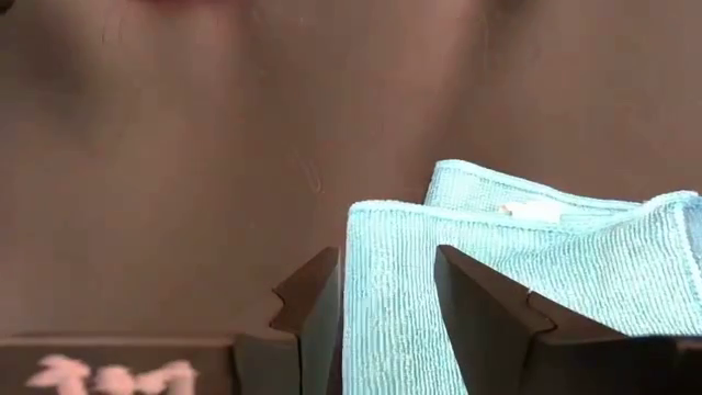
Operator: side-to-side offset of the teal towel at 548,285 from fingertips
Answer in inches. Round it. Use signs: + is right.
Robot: 3
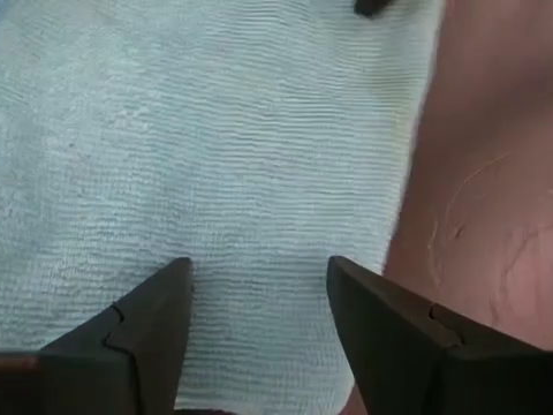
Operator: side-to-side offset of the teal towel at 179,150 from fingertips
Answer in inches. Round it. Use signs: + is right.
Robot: -1
